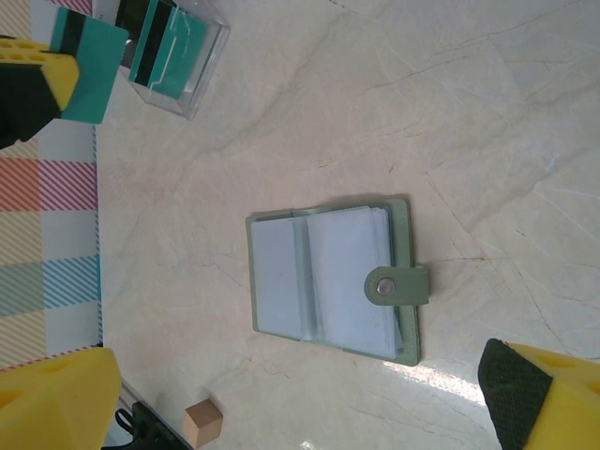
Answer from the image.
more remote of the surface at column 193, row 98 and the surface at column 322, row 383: the surface at column 193, row 98
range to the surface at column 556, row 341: 7 inches
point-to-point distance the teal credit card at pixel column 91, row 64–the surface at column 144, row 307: 13 inches
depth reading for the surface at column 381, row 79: 9 inches
